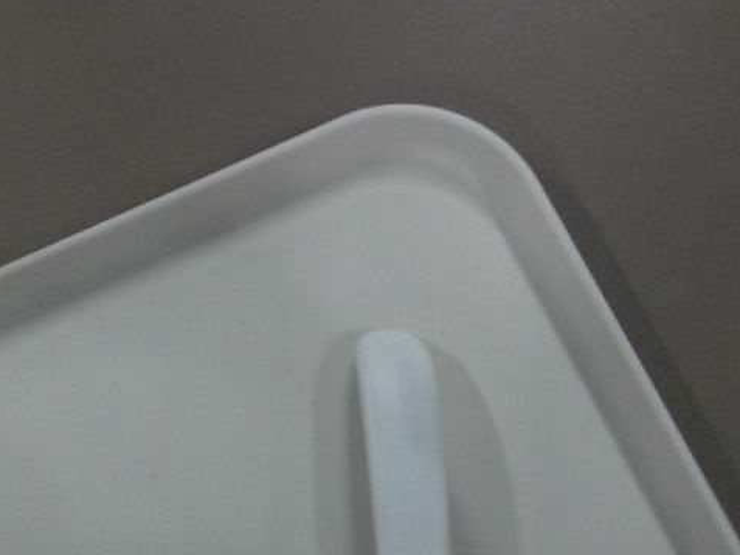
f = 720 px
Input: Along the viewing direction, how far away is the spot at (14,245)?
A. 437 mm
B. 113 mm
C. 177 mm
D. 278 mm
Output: C
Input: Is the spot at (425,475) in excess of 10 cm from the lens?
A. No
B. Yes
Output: B
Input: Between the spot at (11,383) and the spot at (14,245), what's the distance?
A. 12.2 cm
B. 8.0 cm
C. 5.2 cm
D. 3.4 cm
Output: D
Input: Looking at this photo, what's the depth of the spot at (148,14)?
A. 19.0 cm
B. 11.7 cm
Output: A
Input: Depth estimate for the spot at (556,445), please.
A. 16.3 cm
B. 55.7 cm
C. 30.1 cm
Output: A
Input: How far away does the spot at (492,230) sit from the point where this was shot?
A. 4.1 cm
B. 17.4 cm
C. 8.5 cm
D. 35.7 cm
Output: B
